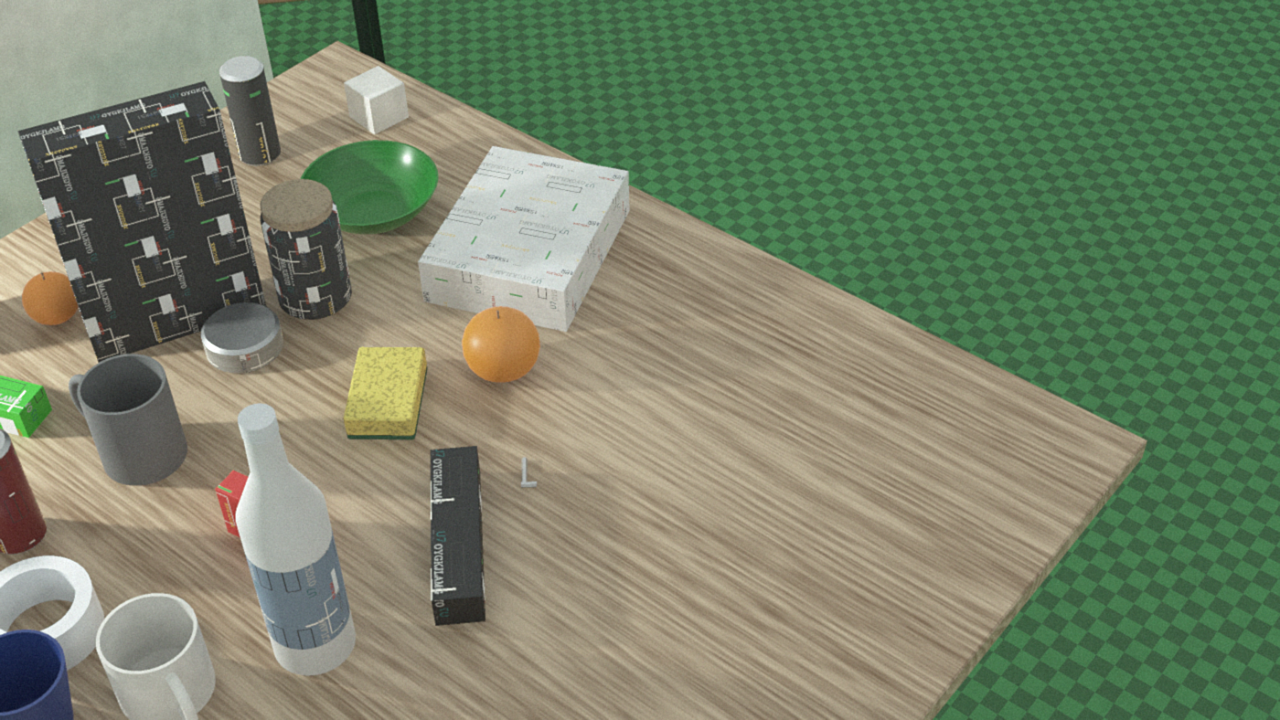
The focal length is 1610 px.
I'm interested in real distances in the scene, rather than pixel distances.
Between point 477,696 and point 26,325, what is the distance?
743 mm

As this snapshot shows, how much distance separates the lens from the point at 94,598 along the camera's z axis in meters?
1.490

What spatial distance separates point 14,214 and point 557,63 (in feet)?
5.655

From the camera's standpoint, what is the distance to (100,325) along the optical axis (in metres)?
1.739

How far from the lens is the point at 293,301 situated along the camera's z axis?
179.4 centimetres

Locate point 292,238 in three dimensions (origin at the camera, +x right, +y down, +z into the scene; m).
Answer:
(-0.374, -0.131, 1.727)

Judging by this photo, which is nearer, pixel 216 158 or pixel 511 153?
pixel 216 158

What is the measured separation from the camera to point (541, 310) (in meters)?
1.785

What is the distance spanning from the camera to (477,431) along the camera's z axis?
1.688 m

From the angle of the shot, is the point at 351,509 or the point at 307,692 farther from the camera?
the point at 351,509

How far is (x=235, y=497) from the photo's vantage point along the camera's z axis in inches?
60.60

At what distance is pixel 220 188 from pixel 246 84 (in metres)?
0.286

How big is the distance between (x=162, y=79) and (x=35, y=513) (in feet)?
2.903

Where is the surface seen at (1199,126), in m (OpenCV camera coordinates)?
(1.207, -0.504, 3.467)

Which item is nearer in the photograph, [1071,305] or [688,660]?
[688,660]

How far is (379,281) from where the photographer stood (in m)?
1.863

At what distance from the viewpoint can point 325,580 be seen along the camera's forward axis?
4.585ft
